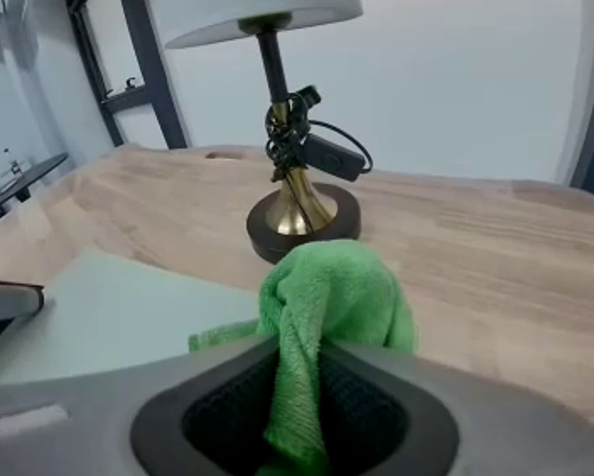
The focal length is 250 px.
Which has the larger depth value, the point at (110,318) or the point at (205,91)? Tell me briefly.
Looks like the point at (205,91).
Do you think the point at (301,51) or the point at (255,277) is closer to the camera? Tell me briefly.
The point at (255,277), by the look of it.
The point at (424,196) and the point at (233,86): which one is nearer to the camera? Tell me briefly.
The point at (424,196) is closest.
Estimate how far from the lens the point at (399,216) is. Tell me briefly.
Roughly 283 millimeters.
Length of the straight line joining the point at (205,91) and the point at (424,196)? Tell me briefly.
Just about 1045 millimeters.
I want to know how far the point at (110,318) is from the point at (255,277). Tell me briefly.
133 millimeters
